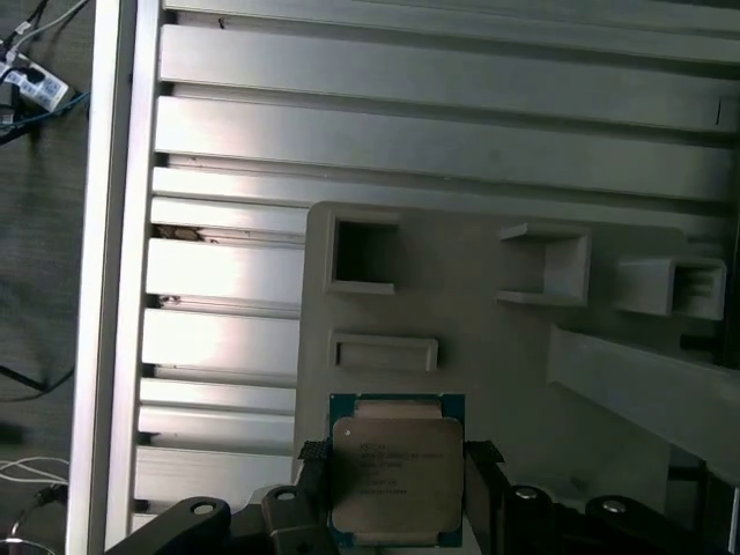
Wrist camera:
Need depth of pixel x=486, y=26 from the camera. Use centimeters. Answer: 25.6 cm
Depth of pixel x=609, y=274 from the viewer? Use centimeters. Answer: 25.7 cm
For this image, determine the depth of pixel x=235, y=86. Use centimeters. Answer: 25.3 cm
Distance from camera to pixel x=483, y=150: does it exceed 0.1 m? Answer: yes
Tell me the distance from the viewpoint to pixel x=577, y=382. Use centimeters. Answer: 22.9 cm
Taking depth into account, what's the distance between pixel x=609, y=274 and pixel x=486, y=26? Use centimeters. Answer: 15.7 cm
